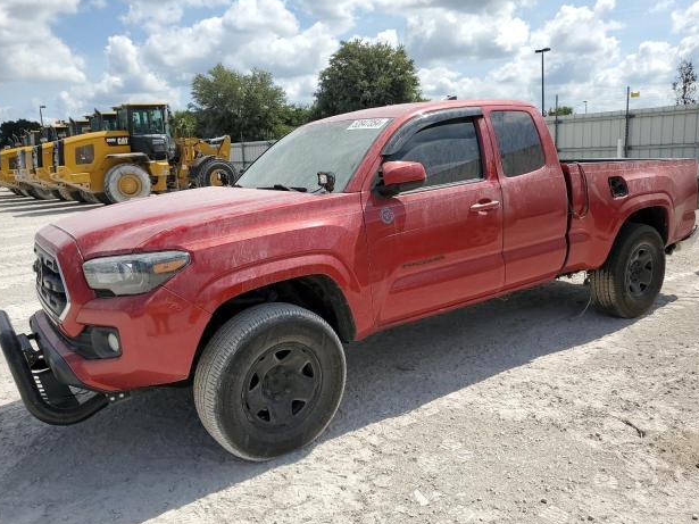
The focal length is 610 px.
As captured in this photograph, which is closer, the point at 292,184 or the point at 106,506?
the point at 106,506

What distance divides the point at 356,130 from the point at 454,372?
5.83ft

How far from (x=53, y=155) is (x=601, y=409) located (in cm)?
1900

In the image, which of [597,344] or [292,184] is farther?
[597,344]

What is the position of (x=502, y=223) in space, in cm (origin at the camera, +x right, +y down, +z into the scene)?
(103, -26, 411)

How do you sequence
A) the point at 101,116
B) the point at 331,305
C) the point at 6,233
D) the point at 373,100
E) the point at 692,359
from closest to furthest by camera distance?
the point at 331,305 → the point at 692,359 → the point at 6,233 → the point at 101,116 → the point at 373,100

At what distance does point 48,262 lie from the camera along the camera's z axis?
3.24m

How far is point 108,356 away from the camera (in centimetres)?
282

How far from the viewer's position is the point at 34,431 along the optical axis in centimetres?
364

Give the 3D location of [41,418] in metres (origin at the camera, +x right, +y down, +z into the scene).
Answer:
(-1.47, 0.75, 2.91)

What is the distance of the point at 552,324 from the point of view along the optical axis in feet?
16.9

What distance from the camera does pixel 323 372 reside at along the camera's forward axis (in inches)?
129

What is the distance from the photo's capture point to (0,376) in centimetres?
445

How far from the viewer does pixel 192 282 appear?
2.84m

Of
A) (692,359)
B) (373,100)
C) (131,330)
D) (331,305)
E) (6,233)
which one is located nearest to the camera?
(131,330)

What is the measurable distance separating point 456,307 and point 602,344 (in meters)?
1.38

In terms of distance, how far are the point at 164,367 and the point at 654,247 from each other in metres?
4.27

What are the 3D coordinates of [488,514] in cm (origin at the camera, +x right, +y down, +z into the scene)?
(61, 110, 266)

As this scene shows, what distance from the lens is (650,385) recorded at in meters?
3.88

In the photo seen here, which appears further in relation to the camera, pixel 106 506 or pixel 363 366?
pixel 363 366

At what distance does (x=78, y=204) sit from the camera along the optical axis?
70.2 ft

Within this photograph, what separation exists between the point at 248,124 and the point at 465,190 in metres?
62.1

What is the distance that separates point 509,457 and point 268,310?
4.70 ft
